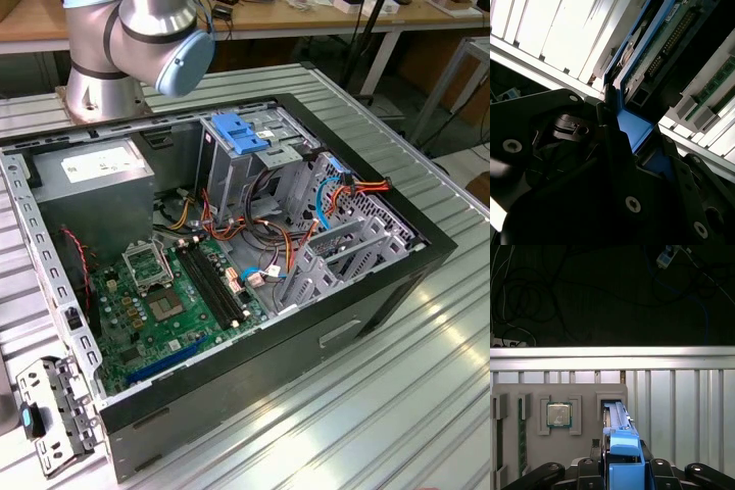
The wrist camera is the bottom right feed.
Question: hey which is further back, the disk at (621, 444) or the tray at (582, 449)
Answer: tray

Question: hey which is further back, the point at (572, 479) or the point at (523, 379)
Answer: point at (523, 379)

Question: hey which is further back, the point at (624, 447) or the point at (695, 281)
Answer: point at (695, 281)

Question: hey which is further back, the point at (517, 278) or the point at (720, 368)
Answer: point at (517, 278)

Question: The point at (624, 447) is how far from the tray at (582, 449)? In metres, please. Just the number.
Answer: 0.207

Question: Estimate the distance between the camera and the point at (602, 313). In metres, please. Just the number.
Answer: 1.155

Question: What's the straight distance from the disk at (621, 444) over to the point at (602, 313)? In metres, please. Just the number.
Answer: 1.092

